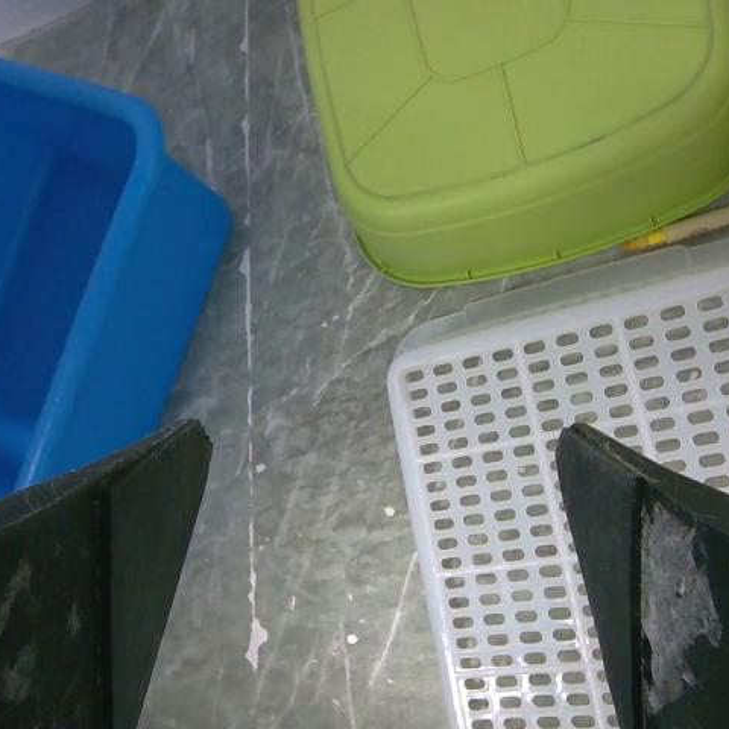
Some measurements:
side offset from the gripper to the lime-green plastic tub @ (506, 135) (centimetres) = right by 5.8
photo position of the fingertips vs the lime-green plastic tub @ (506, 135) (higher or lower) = lower
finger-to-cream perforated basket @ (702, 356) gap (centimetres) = 17.5
